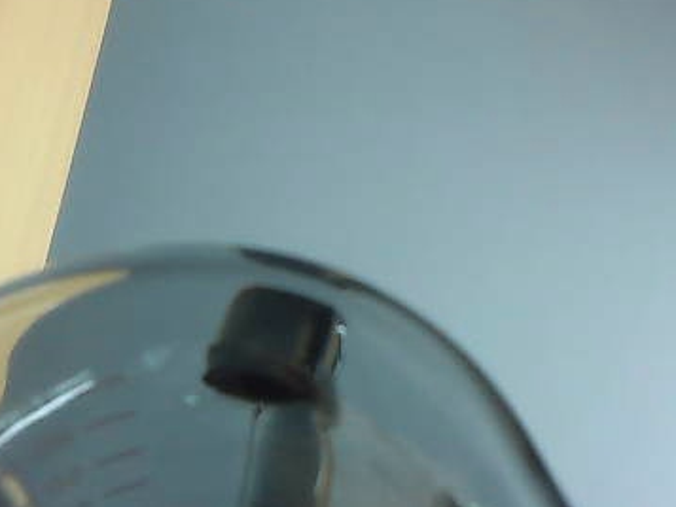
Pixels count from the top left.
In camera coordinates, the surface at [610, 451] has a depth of 163 cm.
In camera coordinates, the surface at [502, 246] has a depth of 187 cm.
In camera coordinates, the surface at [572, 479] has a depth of 162 cm.
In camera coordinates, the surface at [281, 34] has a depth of 229 cm.
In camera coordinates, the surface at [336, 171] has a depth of 203 cm.
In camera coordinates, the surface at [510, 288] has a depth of 182 cm.
